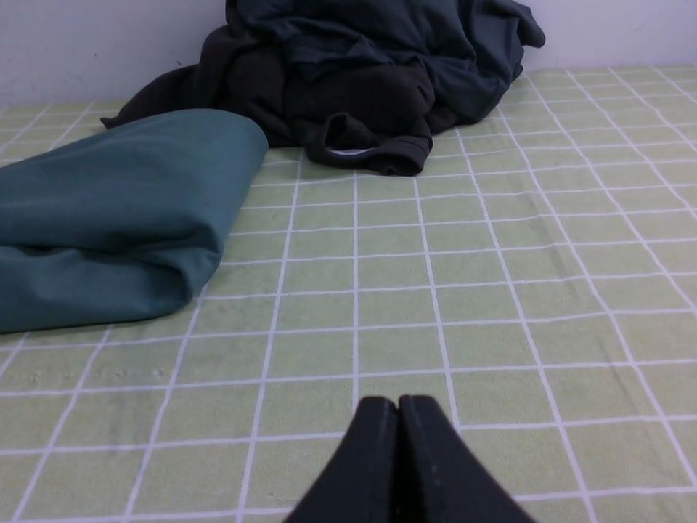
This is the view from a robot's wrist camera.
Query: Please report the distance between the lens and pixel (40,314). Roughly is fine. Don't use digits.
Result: Fifteen inches
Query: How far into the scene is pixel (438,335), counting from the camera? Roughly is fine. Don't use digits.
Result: Fifteen inches
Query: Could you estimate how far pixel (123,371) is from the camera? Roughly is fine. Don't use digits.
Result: Fifteen inches
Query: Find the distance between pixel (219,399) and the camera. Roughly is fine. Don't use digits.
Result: Fourteen inches
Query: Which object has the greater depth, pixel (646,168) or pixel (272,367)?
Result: Pixel (646,168)
